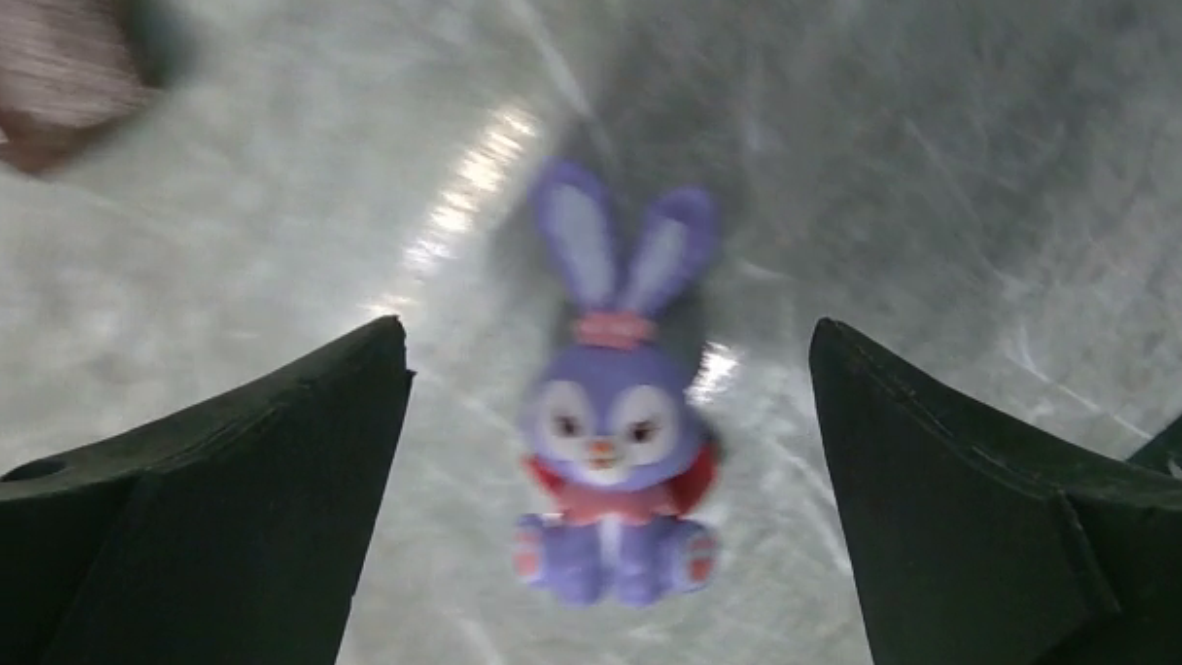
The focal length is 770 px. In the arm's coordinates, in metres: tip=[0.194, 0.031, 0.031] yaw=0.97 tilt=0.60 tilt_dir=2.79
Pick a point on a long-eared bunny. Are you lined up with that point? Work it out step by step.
Long-eared bunny: at (623, 452)
Going straight down, the gripper lands at: (615, 324)
Gap right in the picture ≈ 0.004 m
Gap up in the picture ≈ -0.020 m
Picture right, in the arm's axes = (cos(yaw), sin(yaw)) = (cos(0.97), sin(0.97)) = (0.565, 0.825)
Picture up, in the arm's axes = (-sin(yaw), cos(yaw)) = (-0.825, 0.565)
Move = gap right × picture right + gap up × picture up = 0.004 × (0.565, 0.825) + (-0.020) × (-0.825, 0.565) = (0.019, -0.008) m
Target = tip + move = (0.194, 0.031) + (0.019, -0.008) = (0.213, 0.023) m
Length of the move = √(0.019² + (-0.008)²) = 0.021 m
Lined up (within 0.02 m)? 0.021 ≥ 0.02, so no
